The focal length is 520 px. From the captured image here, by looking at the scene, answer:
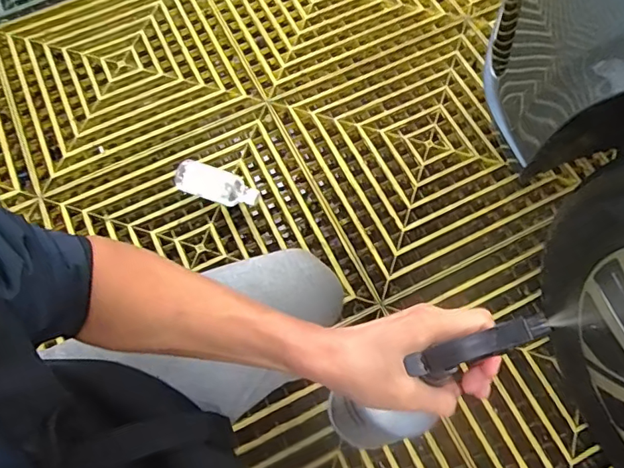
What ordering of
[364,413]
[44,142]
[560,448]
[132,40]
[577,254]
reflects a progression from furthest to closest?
[132,40], [44,142], [560,448], [577,254], [364,413]

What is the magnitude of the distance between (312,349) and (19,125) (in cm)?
86.4

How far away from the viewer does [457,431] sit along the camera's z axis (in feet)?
2.747

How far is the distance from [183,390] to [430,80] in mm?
853

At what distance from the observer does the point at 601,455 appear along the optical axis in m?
0.815

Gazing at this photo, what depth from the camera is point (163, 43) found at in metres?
1.116

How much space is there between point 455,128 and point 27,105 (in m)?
0.856

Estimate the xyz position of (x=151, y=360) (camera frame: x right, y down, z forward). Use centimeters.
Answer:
(-16.4, 12.9, 52.8)

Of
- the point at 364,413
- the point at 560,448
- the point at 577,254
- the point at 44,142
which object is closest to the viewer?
the point at 364,413

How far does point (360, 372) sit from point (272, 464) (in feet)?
1.636

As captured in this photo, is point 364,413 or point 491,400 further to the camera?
point 491,400

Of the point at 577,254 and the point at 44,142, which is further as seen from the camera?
the point at 44,142

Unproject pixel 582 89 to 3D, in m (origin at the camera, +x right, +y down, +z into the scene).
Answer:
(0.289, -0.154, 0.550)

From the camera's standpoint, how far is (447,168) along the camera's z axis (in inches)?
40.36

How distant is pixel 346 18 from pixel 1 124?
29.40 inches

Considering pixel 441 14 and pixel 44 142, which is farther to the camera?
pixel 441 14

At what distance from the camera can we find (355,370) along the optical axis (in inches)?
15.04

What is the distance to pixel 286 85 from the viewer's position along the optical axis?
3.599 feet

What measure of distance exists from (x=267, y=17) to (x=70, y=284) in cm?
94.6

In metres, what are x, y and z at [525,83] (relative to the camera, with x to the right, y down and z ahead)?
(0.280, -0.197, 0.677)

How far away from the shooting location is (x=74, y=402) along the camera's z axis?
1.572 ft

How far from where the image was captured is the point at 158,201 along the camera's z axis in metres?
0.980

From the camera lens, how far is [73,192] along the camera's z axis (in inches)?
37.79
